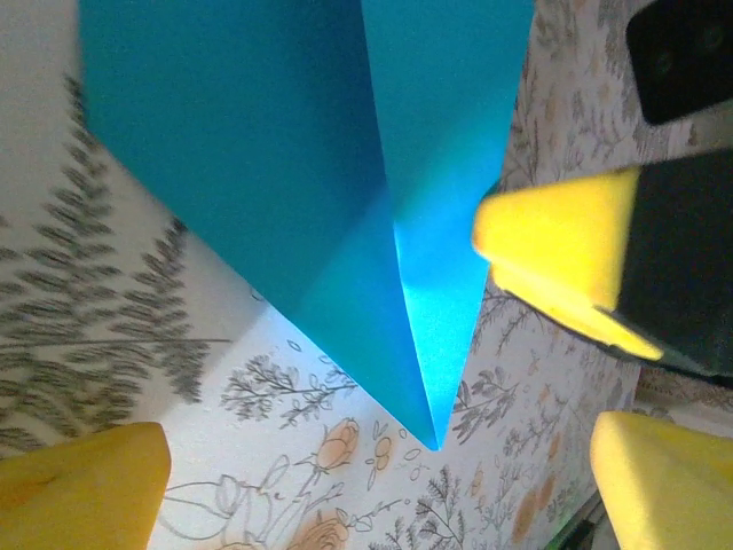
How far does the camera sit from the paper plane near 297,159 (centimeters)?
10.8 cm.
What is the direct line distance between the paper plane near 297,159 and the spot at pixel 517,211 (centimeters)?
Roughly 5.8 cm in a straight line.
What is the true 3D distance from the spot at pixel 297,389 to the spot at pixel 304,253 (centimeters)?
4.3 cm
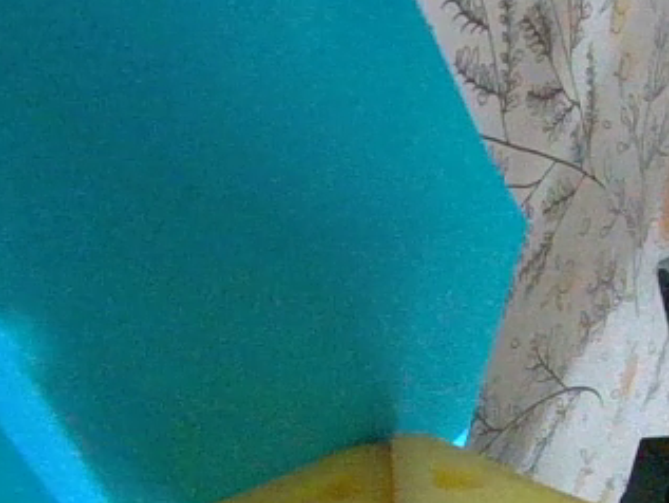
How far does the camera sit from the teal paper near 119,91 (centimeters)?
6.3 cm.
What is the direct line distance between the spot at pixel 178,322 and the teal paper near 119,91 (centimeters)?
Roughly 2.1 cm in a straight line.
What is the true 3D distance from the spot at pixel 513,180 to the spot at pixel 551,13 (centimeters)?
3.4 cm
